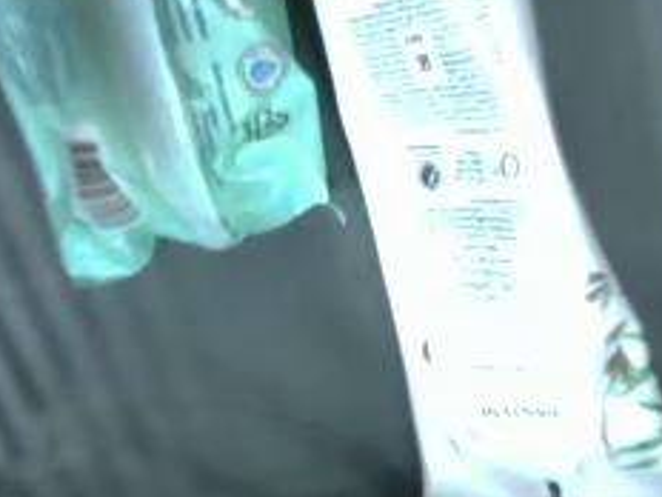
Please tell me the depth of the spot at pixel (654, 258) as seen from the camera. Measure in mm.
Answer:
251 mm
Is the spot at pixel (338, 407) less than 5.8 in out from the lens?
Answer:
no
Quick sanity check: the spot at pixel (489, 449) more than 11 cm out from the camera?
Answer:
yes
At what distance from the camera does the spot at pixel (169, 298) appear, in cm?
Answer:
26.2 cm
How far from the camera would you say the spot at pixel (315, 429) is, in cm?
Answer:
26.8 cm
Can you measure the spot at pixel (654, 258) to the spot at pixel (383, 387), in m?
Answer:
0.084 m
